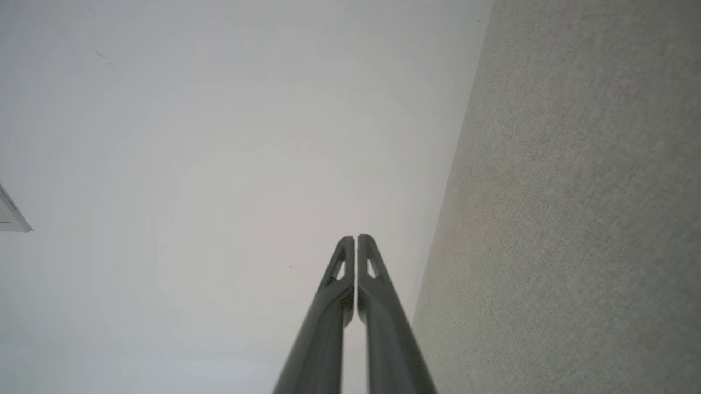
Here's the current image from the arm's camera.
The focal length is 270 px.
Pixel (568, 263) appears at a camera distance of 18 cm.
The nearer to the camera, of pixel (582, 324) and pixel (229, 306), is pixel (582, 324).
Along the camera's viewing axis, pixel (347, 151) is 56 cm out.
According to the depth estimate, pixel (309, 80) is 50 cm from the camera.
